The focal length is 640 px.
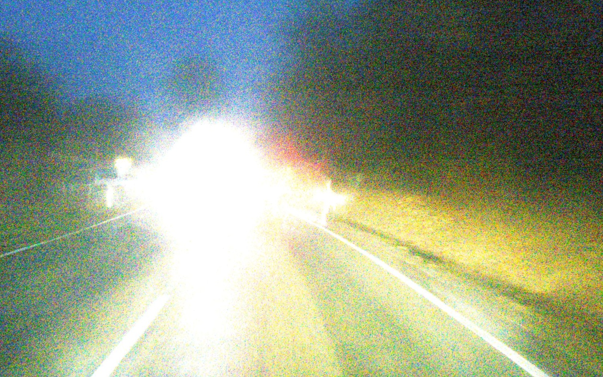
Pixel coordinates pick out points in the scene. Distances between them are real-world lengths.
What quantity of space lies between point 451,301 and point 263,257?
4966 mm

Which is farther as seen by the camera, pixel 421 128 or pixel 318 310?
pixel 421 128

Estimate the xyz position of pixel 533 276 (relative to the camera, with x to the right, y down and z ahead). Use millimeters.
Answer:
(3513, 1275, 9745)

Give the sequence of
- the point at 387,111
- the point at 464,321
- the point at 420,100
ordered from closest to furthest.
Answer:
the point at 464,321
the point at 420,100
the point at 387,111

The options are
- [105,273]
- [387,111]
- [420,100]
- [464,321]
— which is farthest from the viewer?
[387,111]

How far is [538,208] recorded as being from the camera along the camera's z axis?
12.8m

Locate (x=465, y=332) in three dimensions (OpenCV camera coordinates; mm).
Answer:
(1780, 1493, 7010)

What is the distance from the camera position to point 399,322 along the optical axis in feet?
23.4

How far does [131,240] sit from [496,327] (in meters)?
10.8

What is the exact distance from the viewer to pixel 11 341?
5.89m

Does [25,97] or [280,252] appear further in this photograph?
[25,97]

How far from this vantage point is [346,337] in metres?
6.41

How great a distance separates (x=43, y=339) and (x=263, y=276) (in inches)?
168

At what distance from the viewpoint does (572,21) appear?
50.1 feet

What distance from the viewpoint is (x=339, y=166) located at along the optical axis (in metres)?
44.0

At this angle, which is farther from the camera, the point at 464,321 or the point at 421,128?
the point at 421,128

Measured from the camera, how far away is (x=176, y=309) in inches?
293

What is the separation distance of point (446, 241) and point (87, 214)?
13.8 metres

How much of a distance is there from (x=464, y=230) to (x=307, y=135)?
46.7m

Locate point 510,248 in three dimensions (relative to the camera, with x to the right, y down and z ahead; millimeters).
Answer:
(3762, 1021, 11557)

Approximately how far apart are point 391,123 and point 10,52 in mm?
20718

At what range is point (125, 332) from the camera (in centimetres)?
655

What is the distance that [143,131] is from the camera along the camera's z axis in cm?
5326
